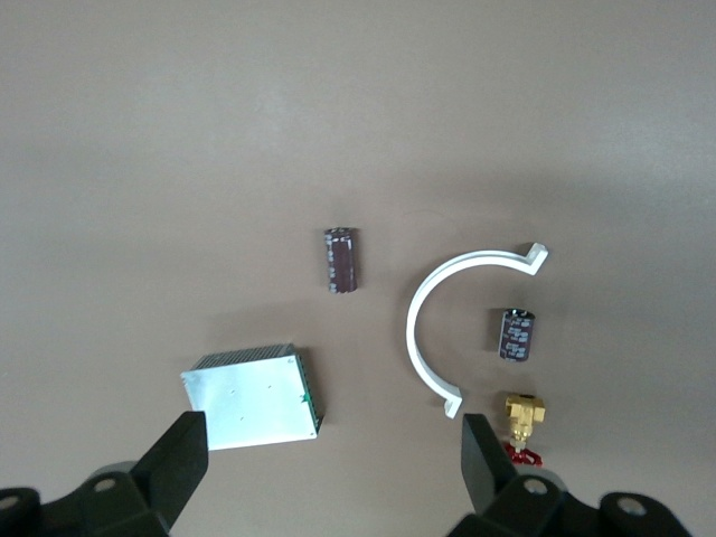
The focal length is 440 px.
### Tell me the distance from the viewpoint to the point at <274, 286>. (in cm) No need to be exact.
~47 cm.

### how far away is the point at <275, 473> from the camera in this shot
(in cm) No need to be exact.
~53 cm.

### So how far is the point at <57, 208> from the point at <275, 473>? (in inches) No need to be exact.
~16 in.

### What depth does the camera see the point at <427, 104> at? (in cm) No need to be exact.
~40 cm.

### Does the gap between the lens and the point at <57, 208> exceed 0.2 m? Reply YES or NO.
YES.

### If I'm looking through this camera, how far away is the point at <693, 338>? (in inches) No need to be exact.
~17 in.

